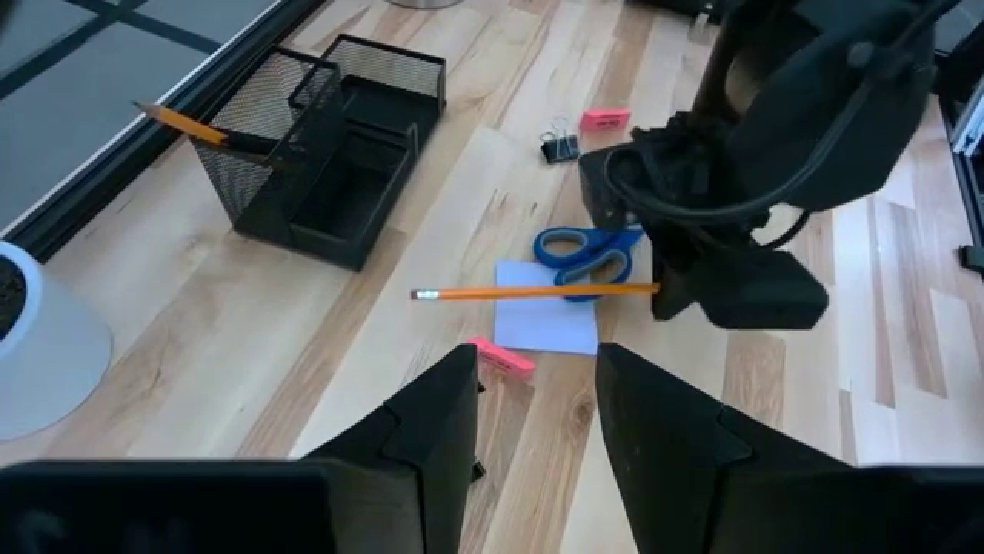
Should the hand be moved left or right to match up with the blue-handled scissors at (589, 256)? For alignment with the blue-handled scissors at (589, 256), the direction of travel is right.
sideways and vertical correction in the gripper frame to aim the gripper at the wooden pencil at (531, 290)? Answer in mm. To line the gripper up with the wooden pencil at (531, 290) in its own frame, it should move 16 millimetres right and 81 millimetres down.
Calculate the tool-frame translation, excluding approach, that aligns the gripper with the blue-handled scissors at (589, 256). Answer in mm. To line the gripper up with the blue-handled scissors at (589, 256) in its own frame, it should move 66 millimetres right and 63 millimetres down.
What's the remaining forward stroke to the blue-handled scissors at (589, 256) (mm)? To be level with the blue-handled scissors at (589, 256), the gripper must still advance 294 millimetres.
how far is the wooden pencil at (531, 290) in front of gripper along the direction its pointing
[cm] The forward offset of the wooden pencil at (531, 290) from the gripper's fingertips along the gripper's axis is 26.2 centimetres.
